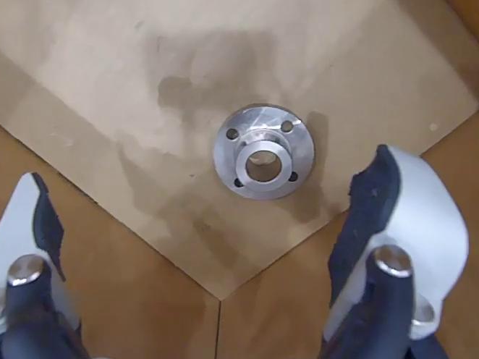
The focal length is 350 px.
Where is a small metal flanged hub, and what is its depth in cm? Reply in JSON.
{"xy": [263, 150], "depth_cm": 18.7}
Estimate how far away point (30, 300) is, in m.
0.08
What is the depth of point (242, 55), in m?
0.18
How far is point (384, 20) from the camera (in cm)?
16.7
